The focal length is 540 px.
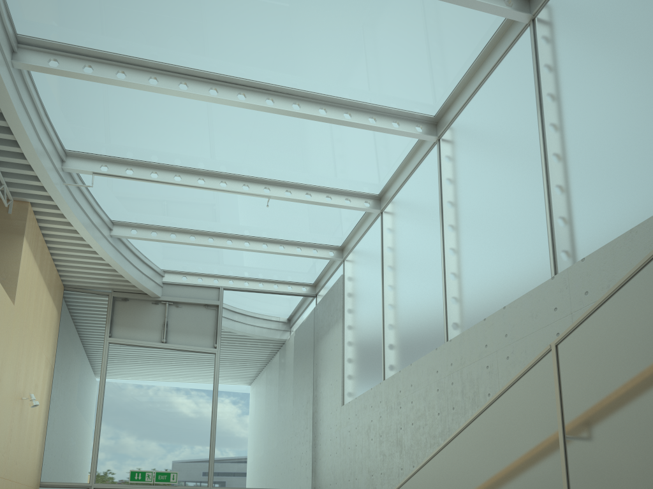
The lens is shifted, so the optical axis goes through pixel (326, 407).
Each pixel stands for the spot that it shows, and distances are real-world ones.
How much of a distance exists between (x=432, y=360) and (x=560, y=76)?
2.87 m

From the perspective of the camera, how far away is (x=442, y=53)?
18.0ft

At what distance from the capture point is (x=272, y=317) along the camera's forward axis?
10.9 metres

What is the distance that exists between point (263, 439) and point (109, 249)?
4203 mm

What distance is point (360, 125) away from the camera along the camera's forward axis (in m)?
6.18

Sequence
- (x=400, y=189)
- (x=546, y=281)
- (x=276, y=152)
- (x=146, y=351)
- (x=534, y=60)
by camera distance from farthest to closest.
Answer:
(x=146, y=351), (x=400, y=189), (x=276, y=152), (x=534, y=60), (x=546, y=281)

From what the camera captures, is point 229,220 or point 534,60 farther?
point 229,220

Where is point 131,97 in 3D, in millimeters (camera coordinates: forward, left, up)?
(5895, 2127, 3364)

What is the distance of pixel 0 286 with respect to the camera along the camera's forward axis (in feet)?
19.9

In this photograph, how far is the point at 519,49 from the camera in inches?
198

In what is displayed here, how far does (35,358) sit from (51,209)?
217 centimetres

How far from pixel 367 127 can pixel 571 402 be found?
538cm

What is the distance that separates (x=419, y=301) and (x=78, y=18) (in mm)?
4414

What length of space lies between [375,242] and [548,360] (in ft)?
21.8

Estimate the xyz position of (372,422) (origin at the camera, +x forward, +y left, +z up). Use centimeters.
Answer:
(770, -66, -23)

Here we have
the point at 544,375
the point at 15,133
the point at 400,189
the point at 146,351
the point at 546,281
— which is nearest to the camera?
the point at 544,375

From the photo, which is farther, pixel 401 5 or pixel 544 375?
pixel 401 5

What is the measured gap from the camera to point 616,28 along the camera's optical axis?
3916 mm

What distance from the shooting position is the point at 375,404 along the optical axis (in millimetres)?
7664

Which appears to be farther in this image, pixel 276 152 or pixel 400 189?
pixel 400 189

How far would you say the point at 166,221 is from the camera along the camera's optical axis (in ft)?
28.0

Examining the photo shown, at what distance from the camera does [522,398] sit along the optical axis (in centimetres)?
214

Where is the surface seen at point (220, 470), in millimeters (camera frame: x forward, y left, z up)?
(9945, 1949, -1184)
